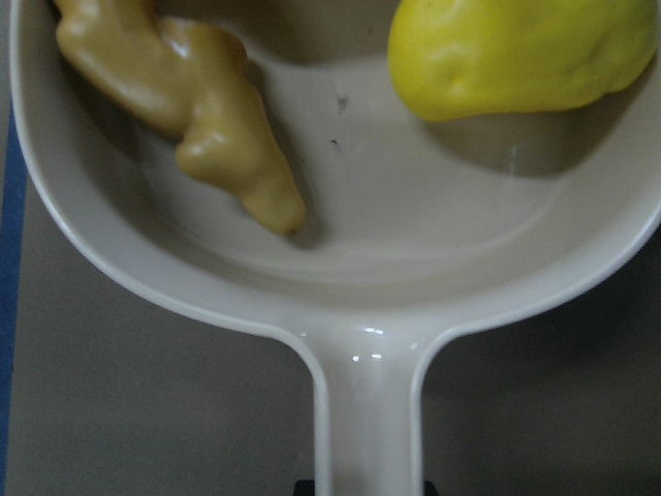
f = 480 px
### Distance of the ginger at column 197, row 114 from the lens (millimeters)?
163

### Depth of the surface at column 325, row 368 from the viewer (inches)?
5.6

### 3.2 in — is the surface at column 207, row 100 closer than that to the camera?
no

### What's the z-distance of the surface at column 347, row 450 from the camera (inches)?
5.4

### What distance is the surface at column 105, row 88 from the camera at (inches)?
6.2

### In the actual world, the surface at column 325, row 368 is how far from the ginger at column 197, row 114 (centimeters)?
9.4

